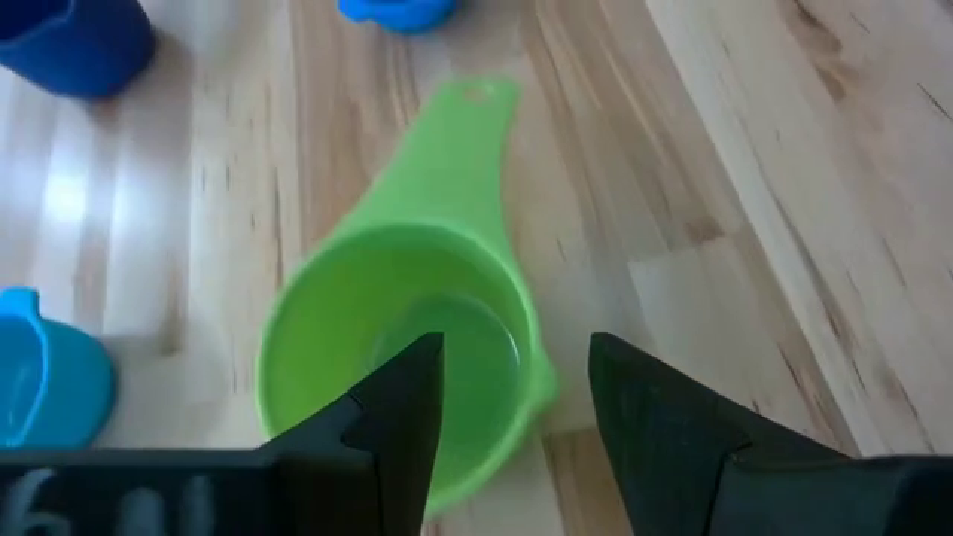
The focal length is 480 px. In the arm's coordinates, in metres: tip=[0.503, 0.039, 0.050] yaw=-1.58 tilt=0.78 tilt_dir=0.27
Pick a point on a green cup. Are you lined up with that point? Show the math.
Green cup: at (477, 358)
Where the gripper would land if lowered straight down: (531, 364)
Error right in the image ≈ -0.026 m
Error up in the image ≈ 0.012 m
Image right, in the arm's axes = (cos(yaw), sin(yaw)) = (cos(-1.58), sin(-1.58)) = (-0.009, -1.000)
Image up, in the arm's axes = (-sin(yaw), cos(yaw)) = (1.000, -0.009)
Move = error right · image right + error up · image up = -0.026 · (-0.009, -1.000) + 0.012 · (1.000, -0.009) = (0.012, 0.026) m
Goal = tip + move = (0.503, 0.039) + (0.012, 0.026) = (0.515, 0.065) m
Distance to move = √(0.012² + 0.026²) = 0.029 m
Lined up (within 0.02 m)? 0.029 ≥ 0.02, so no
